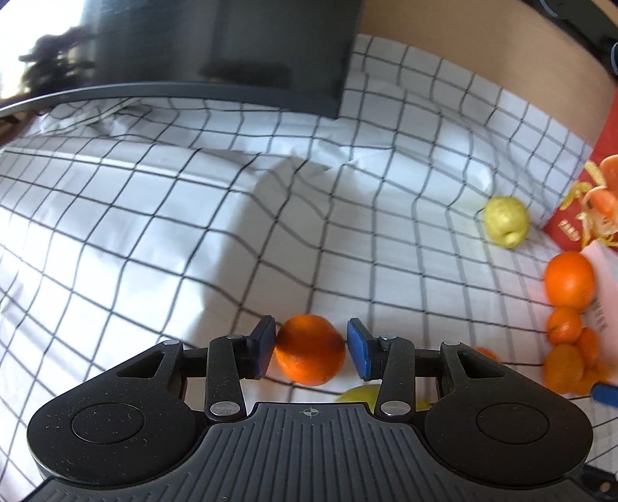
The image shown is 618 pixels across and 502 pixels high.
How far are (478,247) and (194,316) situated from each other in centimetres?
29.7

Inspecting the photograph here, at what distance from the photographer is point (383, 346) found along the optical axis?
105 millimetres

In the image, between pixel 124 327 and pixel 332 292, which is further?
pixel 332 292

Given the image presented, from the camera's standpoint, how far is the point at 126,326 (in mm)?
154

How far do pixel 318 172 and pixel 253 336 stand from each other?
0.219 metres

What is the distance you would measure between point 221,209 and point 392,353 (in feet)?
0.521

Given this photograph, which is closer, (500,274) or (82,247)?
(82,247)

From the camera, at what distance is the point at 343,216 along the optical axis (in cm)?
28.2

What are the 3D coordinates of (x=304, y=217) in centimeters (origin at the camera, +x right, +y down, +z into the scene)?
(-0.4, -3.2, 24.9)

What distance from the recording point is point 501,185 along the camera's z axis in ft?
1.007

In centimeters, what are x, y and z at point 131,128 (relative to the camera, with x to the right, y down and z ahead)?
(-22.8, -16.2, 29.3)

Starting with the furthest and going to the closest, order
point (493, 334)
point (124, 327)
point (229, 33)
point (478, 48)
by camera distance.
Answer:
point (478, 48) > point (493, 334) > point (229, 33) > point (124, 327)

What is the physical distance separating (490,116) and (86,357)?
1.665 ft

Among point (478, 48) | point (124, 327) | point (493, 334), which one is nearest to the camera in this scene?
point (124, 327)

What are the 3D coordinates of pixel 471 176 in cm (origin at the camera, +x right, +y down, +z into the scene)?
(19.6, -9.6, 30.2)

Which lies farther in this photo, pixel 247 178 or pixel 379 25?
pixel 379 25

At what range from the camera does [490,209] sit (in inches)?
11.21

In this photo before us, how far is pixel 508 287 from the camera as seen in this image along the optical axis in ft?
0.842

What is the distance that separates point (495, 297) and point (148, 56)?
42.6 centimetres

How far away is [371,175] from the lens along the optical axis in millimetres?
300

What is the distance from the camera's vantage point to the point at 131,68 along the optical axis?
0.696 ft

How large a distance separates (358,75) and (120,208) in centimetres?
28.3

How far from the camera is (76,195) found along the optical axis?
19.4cm
